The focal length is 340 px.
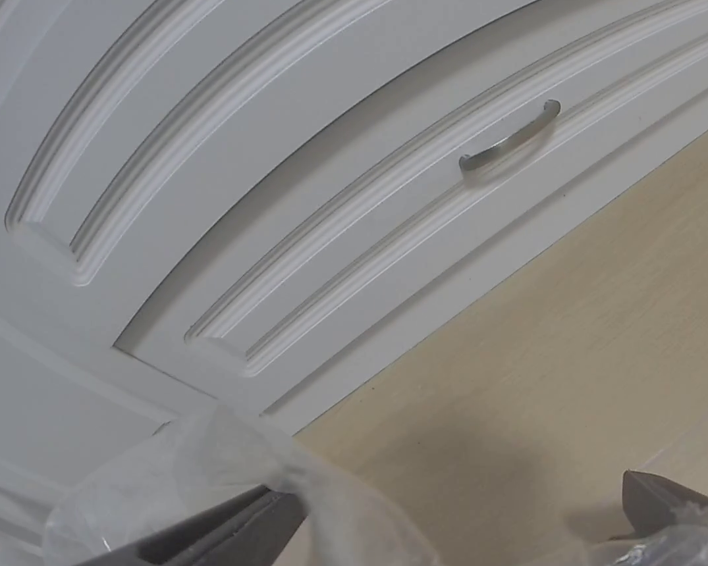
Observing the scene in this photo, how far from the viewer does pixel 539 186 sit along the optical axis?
0.300 metres

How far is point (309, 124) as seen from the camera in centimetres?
22.7

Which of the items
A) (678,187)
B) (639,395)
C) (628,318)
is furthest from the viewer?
(678,187)

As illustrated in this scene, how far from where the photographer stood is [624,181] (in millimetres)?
324

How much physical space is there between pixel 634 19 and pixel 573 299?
0.297m

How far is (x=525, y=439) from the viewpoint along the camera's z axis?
0.263 m

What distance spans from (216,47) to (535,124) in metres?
0.243

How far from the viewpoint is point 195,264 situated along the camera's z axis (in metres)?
0.281

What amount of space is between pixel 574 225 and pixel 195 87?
398 millimetres

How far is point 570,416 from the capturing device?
247 millimetres

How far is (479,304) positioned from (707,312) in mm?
249

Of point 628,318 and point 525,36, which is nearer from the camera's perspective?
point 525,36

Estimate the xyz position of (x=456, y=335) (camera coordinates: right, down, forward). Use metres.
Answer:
(0.118, 0.061, 0.383)

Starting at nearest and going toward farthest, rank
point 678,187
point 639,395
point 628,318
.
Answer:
1. point 639,395
2. point 628,318
3. point 678,187

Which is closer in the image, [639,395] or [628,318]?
[639,395]

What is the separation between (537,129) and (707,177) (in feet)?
0.885

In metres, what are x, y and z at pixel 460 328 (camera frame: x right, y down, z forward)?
(0.124, 0.053, 0.385)

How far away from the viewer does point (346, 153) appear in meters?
0.256

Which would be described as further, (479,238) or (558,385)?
(479,238)

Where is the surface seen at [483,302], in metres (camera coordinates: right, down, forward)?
(0.151, 0.022, 0.384)

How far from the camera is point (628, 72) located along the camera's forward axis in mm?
233

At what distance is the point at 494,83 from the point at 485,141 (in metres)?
0.049

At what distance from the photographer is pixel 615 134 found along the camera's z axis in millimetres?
274
